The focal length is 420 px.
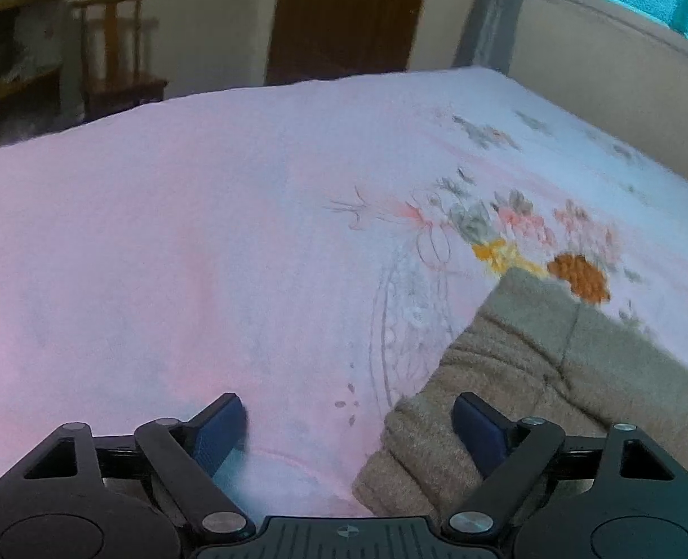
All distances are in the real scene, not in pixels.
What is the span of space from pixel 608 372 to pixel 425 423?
0.09m

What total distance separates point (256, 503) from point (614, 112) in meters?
1.66

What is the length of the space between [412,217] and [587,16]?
1.53 metres

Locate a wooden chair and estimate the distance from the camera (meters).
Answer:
[118,57], 1.353 meters

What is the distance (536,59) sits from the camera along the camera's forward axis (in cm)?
132.5

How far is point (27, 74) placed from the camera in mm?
1019

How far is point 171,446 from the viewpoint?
84mm

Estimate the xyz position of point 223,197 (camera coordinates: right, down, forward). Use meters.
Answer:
(-0.076, -0.053, 0.258)

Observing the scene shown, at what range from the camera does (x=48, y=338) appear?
14.7 centimetres

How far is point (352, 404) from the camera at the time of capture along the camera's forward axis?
0.512ft

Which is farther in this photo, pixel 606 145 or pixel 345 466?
pixel 606 145

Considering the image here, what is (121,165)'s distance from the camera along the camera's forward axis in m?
0.27

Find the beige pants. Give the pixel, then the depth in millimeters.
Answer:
(546, 362), 154 millimeters

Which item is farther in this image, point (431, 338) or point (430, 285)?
point (430, 285)

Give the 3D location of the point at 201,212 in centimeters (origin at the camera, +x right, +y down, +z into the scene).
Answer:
(-8.5, -4.0, 23.9)

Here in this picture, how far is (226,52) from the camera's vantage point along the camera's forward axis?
188.6 cm

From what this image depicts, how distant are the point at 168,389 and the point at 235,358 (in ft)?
0.10

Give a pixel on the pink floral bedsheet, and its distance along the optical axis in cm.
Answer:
[123, 277], 18.5 cm

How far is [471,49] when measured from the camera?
132.2cm

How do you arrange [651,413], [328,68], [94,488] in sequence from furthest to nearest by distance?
[328,68], [651,413], [94,488]
